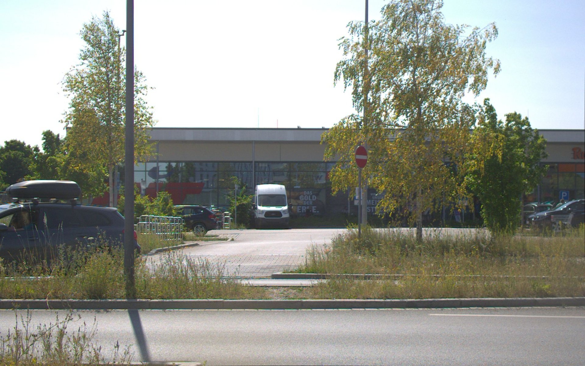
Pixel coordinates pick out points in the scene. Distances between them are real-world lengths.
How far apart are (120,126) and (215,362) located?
19.9 m

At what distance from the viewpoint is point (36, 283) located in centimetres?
1476

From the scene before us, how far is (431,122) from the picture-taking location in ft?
89.0

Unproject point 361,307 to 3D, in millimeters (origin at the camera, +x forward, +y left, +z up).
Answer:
(13924, -951, -1692)

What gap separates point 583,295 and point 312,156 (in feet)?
196

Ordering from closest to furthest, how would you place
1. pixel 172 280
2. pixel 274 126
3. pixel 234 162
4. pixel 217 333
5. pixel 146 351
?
1. pixel 146 351
2. pixel 217 333
3. pixel 172 280
4. pixel 274 126
5. pixel 234 162

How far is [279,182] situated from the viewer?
2917 inches

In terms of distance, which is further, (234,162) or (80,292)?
(234,162)

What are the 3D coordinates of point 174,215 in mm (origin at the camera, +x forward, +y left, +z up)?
(42730, 4762, -1476)

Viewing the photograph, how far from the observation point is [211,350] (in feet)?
35.0

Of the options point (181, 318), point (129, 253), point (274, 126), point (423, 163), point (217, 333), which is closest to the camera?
point (217, 333)

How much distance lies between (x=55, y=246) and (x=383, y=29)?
15.5m

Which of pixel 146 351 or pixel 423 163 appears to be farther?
pixel 423 163

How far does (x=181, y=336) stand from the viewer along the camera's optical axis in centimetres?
1149

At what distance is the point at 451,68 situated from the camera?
93.2ft

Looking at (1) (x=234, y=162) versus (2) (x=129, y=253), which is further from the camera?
(1) (x=234, y=162)

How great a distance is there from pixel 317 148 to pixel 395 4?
151 feet

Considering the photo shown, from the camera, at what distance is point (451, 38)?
96.2ft

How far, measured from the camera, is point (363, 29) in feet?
95.6

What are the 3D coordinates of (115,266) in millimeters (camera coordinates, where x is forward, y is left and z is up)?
(14241, 2393, -1184)

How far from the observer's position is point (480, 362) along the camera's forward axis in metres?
10.00

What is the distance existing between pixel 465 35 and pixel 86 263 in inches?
681

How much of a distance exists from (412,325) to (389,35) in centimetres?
1784
